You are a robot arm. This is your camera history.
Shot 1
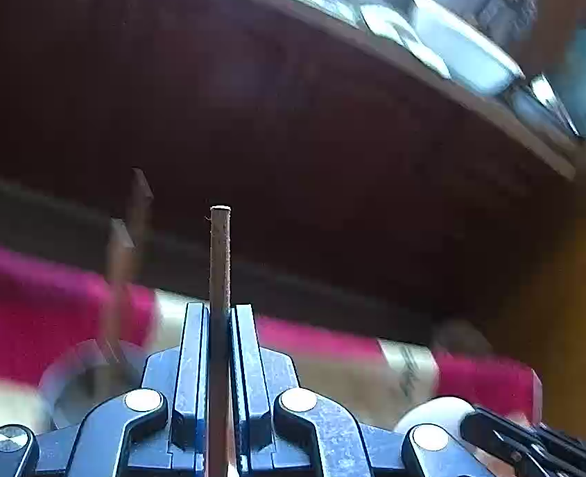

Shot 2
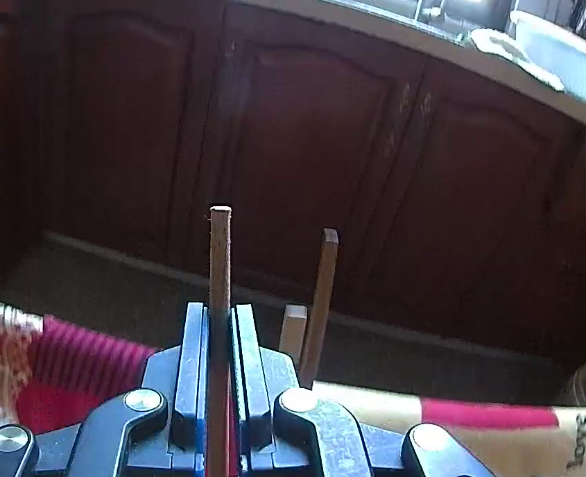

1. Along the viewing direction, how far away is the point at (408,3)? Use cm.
From the viewpoint of this photo, the point at (408,3) is 118.0 cm away.
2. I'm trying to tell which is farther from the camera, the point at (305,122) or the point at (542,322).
Out of the point at (305,122) and the point at (542,322), the one further from the camera is the point at (542,322).
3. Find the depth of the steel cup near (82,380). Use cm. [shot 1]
The steel cup near (82,380) appears at a camera distance of 21.7 cm.
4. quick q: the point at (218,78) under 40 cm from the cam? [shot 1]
Nope
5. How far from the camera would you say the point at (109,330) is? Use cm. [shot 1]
The point at (109,330) sits 23.2 cm from the camera.
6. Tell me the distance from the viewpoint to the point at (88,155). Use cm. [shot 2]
The depth at the point at (88,155) is 92.2 cm.
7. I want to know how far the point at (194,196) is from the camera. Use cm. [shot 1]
Looking through the camera, the point at (194,196) is about 109.5 cm away.
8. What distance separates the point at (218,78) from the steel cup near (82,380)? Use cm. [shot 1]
The straight-line distance between the point at (218,78) and the steel cup near (82,380) is 80.7 cm.
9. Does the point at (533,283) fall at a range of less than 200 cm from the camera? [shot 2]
Yep
